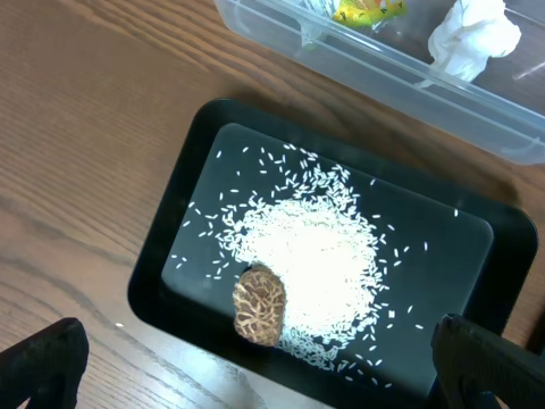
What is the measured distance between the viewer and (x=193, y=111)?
12.93 inches

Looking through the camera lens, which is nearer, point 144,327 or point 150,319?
point 150,319

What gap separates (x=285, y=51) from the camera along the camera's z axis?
30.8cm

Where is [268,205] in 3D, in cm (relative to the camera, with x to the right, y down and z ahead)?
(-0.4, 0.1, 31.8)

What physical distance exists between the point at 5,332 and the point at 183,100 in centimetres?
27.4

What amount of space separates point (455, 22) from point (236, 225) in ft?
0.784

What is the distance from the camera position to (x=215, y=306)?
319mm

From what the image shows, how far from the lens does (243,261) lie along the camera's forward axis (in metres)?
0.317

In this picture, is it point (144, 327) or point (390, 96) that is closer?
point (390, 96)

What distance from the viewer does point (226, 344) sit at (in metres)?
0.305

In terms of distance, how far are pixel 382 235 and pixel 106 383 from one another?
27.8cm

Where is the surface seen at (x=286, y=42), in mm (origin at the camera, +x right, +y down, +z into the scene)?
(11, -125, 285)

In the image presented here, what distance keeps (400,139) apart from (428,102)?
55 millimetres

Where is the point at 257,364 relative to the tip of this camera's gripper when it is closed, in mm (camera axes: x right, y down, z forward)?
(-8, 96, 203)

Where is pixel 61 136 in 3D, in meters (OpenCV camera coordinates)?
(-0.197, -0.063, 0.336)

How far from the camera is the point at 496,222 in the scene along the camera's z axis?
0.970ft

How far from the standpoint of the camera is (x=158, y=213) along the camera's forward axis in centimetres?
29.1

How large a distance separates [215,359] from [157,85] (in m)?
0.250

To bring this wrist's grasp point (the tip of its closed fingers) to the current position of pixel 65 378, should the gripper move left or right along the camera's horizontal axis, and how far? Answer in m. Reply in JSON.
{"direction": "left", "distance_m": 0.045}

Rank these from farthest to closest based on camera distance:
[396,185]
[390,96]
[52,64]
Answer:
[52,64] → [396,185] → [390,96]

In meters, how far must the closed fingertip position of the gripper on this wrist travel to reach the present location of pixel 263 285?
0.205

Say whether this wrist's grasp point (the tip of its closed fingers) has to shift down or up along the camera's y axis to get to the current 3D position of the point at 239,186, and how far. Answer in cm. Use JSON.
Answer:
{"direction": "up", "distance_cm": 4.9}

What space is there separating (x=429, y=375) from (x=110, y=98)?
0.369 metres

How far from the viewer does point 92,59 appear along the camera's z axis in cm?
33.6

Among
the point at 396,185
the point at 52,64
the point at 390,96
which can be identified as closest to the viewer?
the point at 390,96

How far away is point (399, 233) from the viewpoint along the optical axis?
0.310m

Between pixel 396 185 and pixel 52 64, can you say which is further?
pixel 52 64
